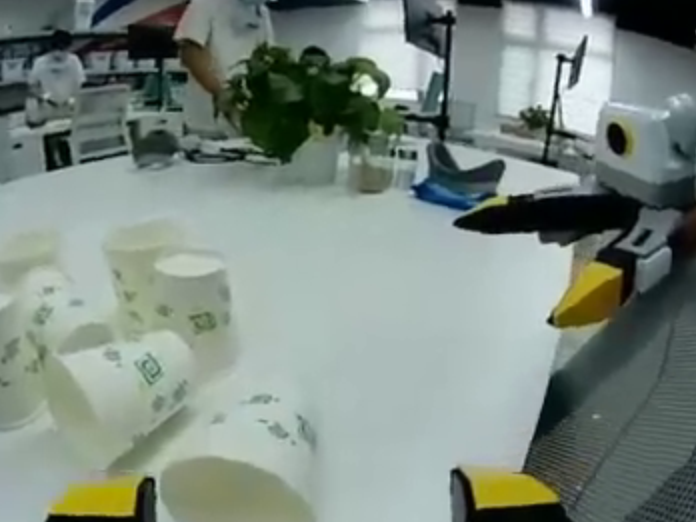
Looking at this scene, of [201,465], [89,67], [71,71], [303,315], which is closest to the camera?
[201,465]

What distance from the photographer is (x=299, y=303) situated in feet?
1.367

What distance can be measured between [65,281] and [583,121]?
5.835 m

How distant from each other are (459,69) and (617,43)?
7.628 feet

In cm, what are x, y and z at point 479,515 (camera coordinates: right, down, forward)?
(3.2, 5.8, 8.2)

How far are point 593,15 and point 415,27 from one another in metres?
4.224

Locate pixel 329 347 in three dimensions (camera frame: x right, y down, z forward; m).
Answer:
(-0.015, 0.072, 0.352)

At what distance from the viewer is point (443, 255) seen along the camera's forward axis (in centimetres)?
57.8

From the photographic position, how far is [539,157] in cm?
325.1

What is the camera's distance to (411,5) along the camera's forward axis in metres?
1.883

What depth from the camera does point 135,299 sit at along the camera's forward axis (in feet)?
1.034

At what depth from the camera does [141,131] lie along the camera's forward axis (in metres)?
2.866

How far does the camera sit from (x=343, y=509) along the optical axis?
206 millimetres

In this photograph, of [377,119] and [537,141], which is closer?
[377,119]

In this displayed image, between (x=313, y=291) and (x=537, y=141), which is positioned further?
(x=537, y=141)

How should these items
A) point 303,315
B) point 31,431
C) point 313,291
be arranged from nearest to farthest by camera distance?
point 31,431
point 303,315
point 313,291

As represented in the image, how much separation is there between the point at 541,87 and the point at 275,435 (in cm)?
585.9

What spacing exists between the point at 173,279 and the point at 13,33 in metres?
5.609

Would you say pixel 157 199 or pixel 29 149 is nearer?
pixel 157 199

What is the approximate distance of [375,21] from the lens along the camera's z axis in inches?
216.17

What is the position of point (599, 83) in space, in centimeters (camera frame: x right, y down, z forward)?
(333.7, -231.4, 446.0)

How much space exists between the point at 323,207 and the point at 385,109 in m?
0.278

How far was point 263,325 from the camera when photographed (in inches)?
14.70
